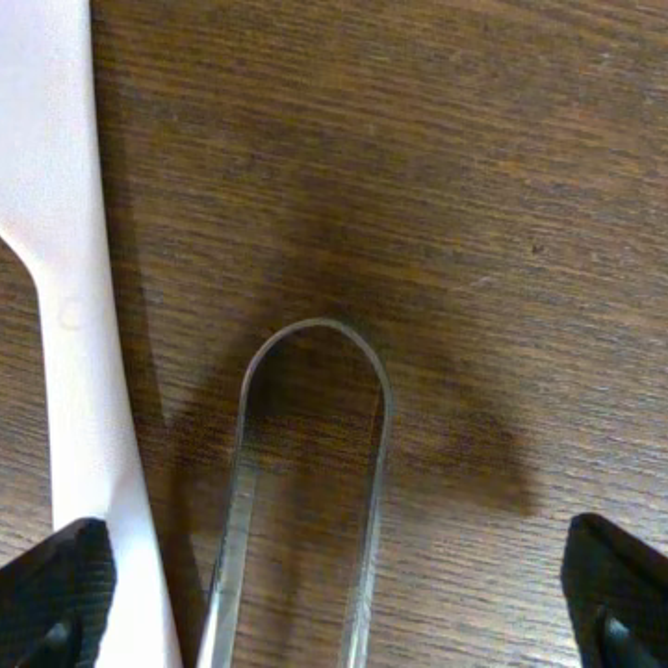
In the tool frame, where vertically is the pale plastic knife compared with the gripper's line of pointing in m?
up by 0.069

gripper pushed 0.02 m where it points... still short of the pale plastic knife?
yes

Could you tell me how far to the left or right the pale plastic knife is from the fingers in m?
left by 0.051

